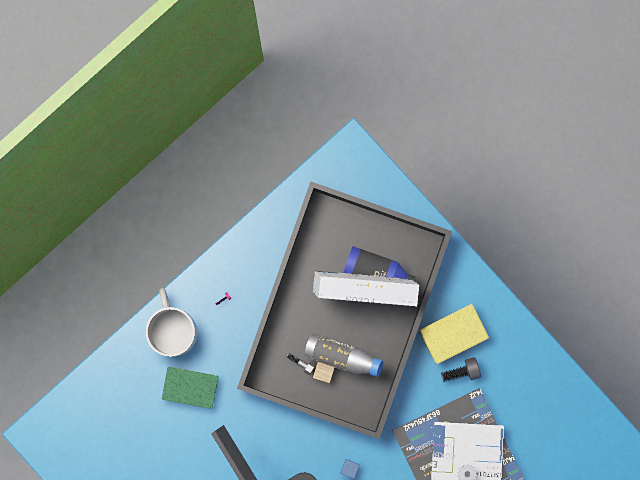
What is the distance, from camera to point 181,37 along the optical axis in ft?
11.80

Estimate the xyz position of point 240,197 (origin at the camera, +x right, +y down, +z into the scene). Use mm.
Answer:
(-170, -91, 4601)

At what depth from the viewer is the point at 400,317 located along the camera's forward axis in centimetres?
378.2

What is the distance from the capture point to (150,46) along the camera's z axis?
3450mm

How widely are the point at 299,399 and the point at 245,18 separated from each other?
0.71 m

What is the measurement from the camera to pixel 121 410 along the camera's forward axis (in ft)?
12.39

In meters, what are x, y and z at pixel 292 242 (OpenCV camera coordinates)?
(-0.047, 0.004, 3.717)

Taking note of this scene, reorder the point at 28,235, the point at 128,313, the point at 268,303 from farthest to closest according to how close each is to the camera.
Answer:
the point at 128,313 → the point at 28,235 → the point at 268,303

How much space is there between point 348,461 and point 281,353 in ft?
0.73

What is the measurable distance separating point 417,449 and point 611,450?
1.120ft

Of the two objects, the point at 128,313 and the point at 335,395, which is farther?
the point at 128,313

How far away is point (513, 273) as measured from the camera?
4.59m

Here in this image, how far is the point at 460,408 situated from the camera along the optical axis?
12.329ft

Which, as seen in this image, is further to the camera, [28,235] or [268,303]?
[28,235]

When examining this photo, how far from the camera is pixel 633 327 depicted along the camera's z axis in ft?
15.05

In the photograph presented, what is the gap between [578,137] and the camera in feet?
15.12

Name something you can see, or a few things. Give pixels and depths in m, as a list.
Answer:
- bottle (342, 356): 3.707 m
- mug (171, 329): 3.779 m

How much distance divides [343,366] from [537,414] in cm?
35.8
